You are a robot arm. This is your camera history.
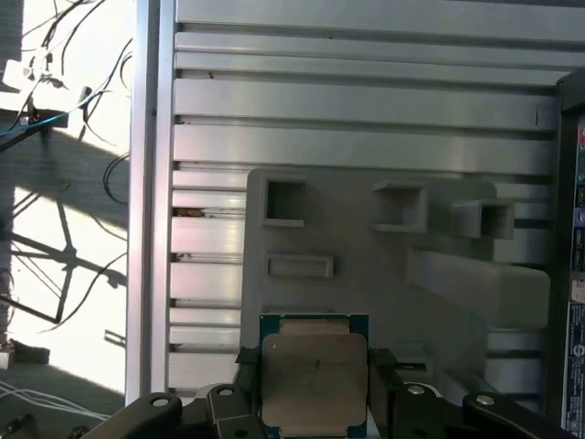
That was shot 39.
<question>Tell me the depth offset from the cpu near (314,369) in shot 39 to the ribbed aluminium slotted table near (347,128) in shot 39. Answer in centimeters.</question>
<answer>17.9 cm.</answer>
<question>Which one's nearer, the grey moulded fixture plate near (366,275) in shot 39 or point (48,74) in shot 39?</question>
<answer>The grey moulded fixture plate near (366,275) in shot 39.</answer>
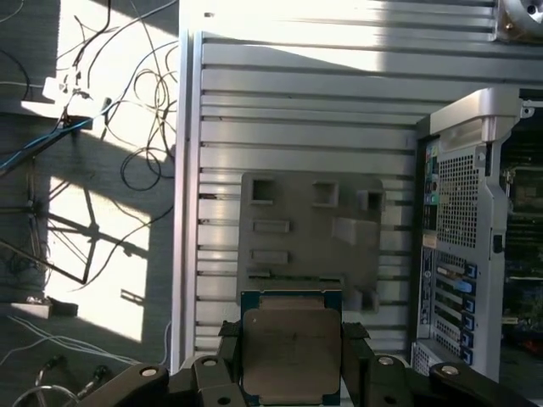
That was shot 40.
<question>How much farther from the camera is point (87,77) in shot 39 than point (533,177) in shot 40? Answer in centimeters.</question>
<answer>61.4 cm.</answer>
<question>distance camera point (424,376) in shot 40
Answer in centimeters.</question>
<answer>10.5 cm.</answer>
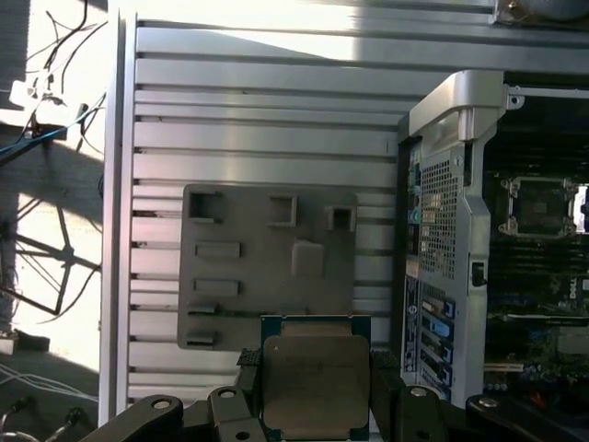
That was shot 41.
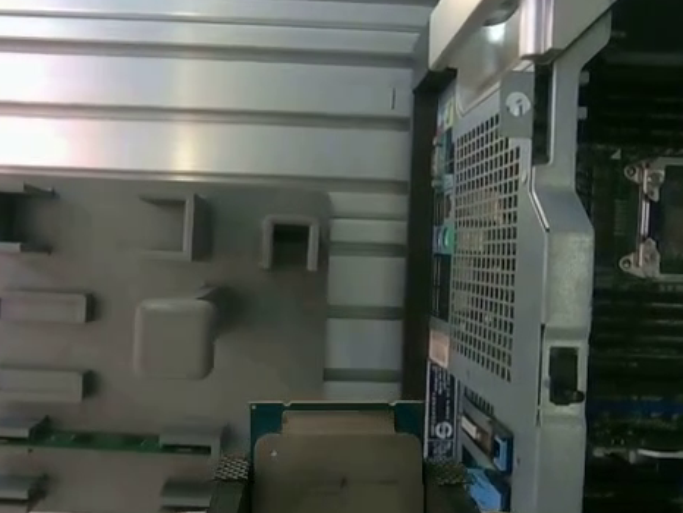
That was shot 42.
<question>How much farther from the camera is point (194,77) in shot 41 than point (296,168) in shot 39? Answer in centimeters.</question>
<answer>14.0 cm.</answer>
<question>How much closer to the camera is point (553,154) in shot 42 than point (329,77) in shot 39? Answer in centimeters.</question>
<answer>9.9 cm.</answer>
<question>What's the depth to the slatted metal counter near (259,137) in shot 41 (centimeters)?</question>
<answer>46.0 cm.</answer>
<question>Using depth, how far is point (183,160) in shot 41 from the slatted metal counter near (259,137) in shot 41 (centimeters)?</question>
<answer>9.9 cm.</answer>
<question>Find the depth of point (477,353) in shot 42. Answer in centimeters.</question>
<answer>27.0 cm.</answer>
